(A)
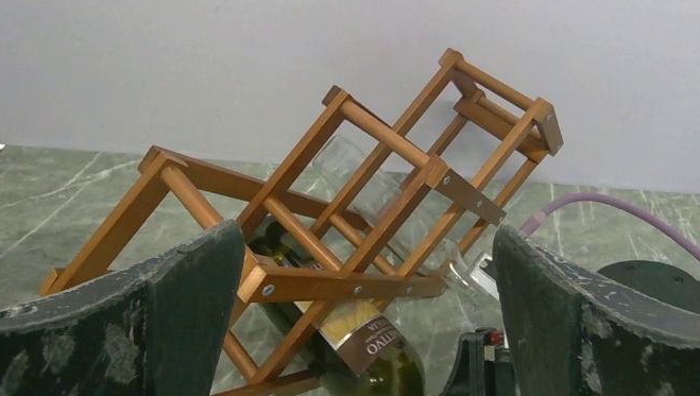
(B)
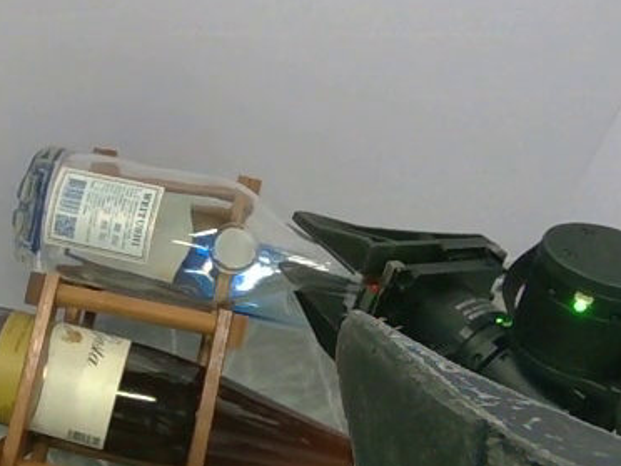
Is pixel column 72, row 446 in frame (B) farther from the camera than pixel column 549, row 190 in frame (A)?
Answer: no
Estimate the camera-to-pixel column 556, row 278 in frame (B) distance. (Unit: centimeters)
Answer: approximately 35.0 centimeters
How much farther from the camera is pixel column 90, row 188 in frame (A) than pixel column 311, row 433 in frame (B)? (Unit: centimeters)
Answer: 12.4 centimeters
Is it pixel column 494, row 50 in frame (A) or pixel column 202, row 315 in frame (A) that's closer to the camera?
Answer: pixel column 202, row 315 in frame (A)
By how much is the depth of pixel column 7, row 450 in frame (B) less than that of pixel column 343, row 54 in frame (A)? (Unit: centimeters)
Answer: 19.1 centimeters
